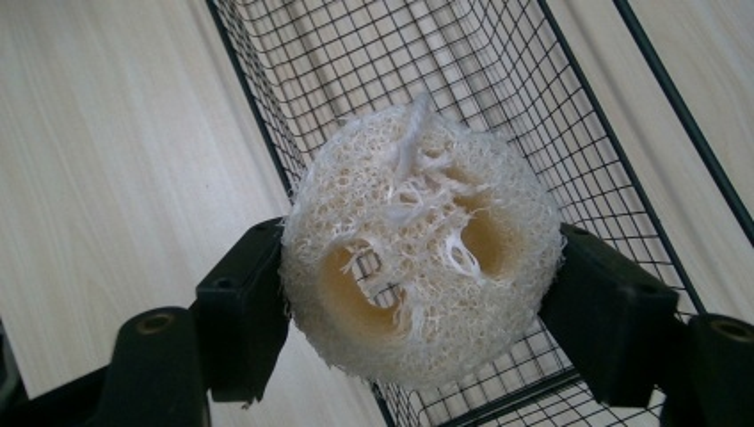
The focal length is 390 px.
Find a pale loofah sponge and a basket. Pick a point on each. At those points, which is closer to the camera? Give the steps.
Pale loofah sponge: pixel (422, 200), depth ≈ 6.9 cm
Basket: pixel (336, 57), depth ≈ 26.6 cm
Depths: 6.9 < 26.6
Closer to the camera: pale loofah sponge
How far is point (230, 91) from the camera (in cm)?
27.1
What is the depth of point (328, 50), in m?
0.267
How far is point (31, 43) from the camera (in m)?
0.286
